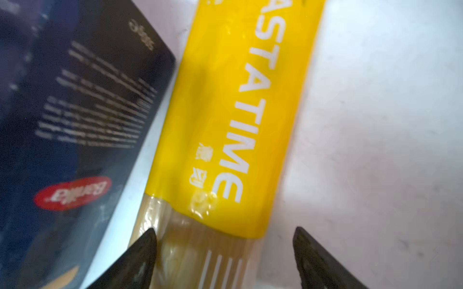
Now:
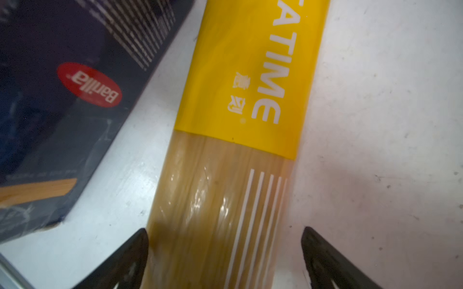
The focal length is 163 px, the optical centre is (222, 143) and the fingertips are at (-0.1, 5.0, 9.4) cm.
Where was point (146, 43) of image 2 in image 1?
[128, 128]
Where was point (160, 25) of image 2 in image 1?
[139, 106]
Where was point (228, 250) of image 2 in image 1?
out of view
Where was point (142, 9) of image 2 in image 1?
[116, 106]
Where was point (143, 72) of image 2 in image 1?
[132, 149]
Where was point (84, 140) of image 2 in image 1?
[78, 235]
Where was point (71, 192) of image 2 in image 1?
[76, 277]
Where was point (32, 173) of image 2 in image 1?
[29, 287]
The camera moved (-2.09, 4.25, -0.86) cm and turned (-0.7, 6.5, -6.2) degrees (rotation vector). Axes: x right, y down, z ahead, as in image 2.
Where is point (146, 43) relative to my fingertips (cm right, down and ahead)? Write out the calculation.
In image 1: (128, 128)
Lens distortion: small
Corrected for the turn = (128, 128) rotated by (0.7, -6.5, 6.2) degrees = (104, 113)
Shift in y = 113 - 43 = 70 px
Pixels from centre = 113 - 143 = -30 px
Depth = (focal length * move down - pixels from centre * move ahead) / shift = (163 * 4.25 - (-30) * (-0.86)) / 70 = (692.75 - 25.8) / 70 = 666.95 / 70 = 9.5 cm
Right of the camera ≈ -4.4 cm
Down from the camera ≈ -5.5 cm
From the fingertips = (right, down, depth) - fingertips = (-4.4, -5.5, 9.5) - (-0.1, 5.0, 9.4) = (-4.3, -10.5, 0.1) cm
Is that point where the fingertips would close? no
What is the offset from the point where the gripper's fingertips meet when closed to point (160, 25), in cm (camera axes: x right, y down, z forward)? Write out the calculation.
In image 1: (139, 106)
Lens distortion: small
Corrected for the turn = (139, 106) rotated by (0.7, -6.5, 6.2) degrees = (119, 91)
Shift in y = 91 - 25 = 66 px
Pixels from centre = 91 - 143 = -52 px
Depth = (focal length * move down - pixels from centre * move ahead) / shift = (163 * 4.25 - (-52) * (-0.86)) / 66 = (692.75 - 44.72) / 66 = 648.03 / 66 = 9.8 cm
Right of the camera ≈ -3.8 cm
Down from the camera ≈ -6.7 cm
From the fingertips = (right, down, depth) - fingertips = (-3.8, -6.7, 9.8) - (-0.1, 5.0, 9.4) = (-3.7, -11.7, 0.4) cm
Is that point where the fingertips would close? no
